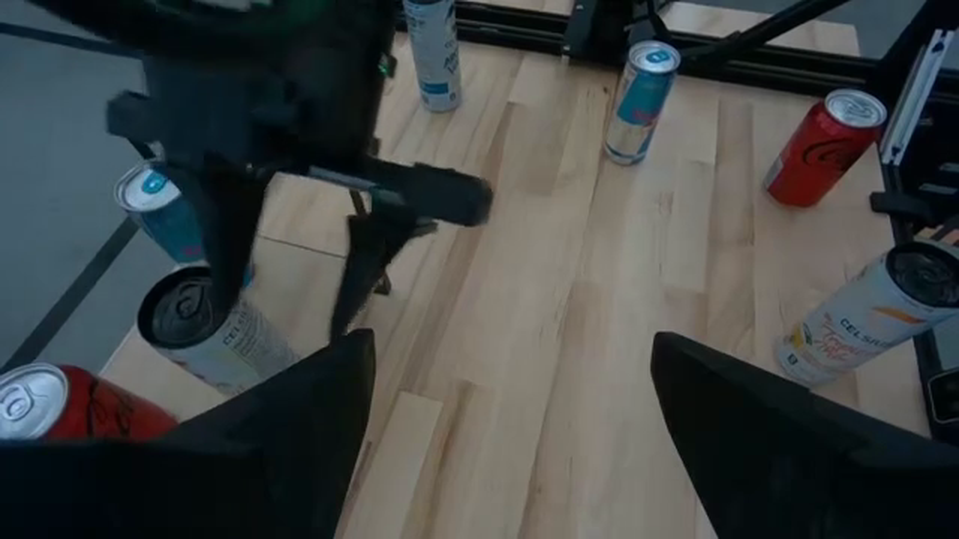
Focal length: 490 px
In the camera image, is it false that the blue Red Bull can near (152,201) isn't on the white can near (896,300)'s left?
yes
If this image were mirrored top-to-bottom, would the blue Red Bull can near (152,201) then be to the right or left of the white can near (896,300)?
left
